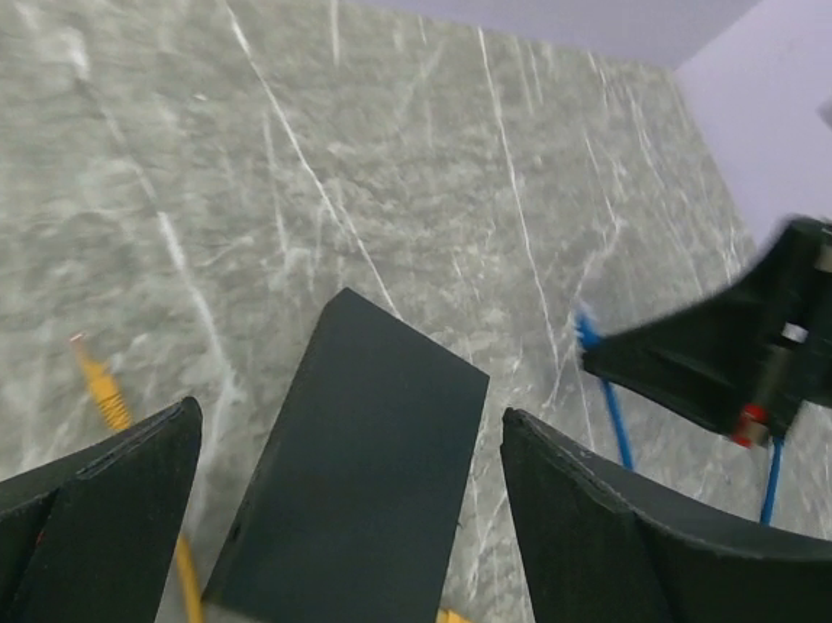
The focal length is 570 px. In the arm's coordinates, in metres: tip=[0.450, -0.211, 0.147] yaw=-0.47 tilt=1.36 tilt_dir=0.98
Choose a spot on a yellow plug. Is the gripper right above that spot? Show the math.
Yellow plug: pixel (102, 384)
Where the gripper would land: (216, 499)
Error right in the picture ≈ -0.056 m
Error up in the picture ≈ 0.035 m
Picture right, in the arm's axes = (cos(yaw), sin(yaw)) = (cos(-0.47), sin(-0.47)) = (0.892, -0.453)
Picture up, in the arm's axes = (-sin(yaw), cos(yaw)) = (0.453, 0.892)
Move = error right × picture right + error up × picture up = -0.056 × (0.892, -0.453) + 0.035 × (0.453, 0.892) = (-0.034, 0.057) m
Target = tip + move = (0.450, -0.211) + (-0.034, 0.057) = (0.416, -0.154) m
Distance to move = √((-0.034)² + 0.057²) = 0.066 m
Lined up (within 0.02 m)? 0.066 ≥ 0.02, so no
